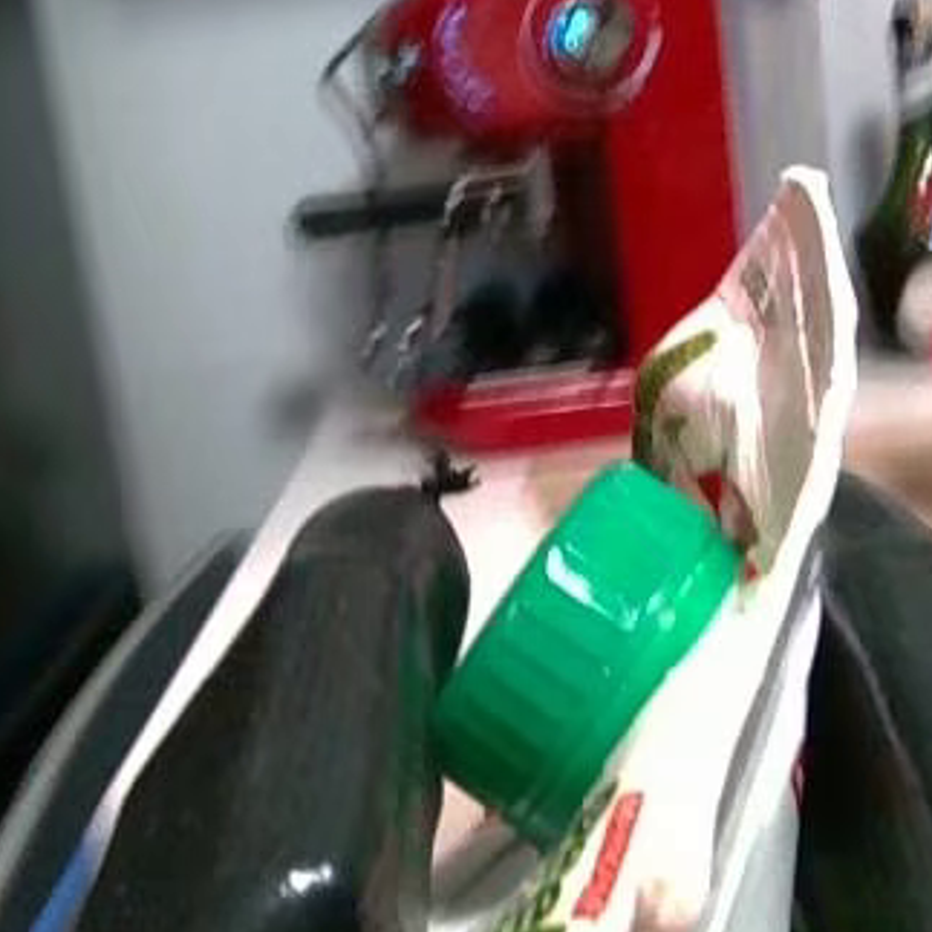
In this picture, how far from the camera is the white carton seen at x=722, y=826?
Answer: Around 67 millimetres.
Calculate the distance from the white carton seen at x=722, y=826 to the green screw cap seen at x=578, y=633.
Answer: Roughly 16 millimetres.
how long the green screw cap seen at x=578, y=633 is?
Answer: I make the green screw cap seen at x=578, y=633 about 25 millimetres.
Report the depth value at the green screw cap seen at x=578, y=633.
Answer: About 78 millimetres.
